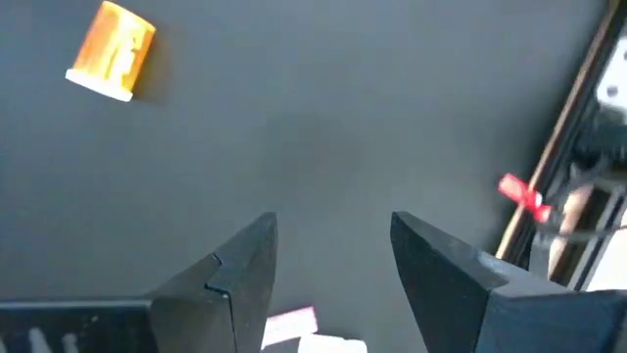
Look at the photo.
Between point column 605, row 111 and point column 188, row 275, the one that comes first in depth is point column 188, row 275.
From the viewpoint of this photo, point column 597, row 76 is 27.0 cm away.
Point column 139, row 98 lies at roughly 28.9 cm from the camera.
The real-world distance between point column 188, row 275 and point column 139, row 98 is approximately 27.4 cm.
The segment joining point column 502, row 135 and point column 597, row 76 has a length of 8.7 cm.
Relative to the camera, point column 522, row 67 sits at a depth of 28.1 cm.
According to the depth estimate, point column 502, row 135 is 29.0 cm from the camera.
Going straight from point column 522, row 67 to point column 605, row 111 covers 7.4 cm.
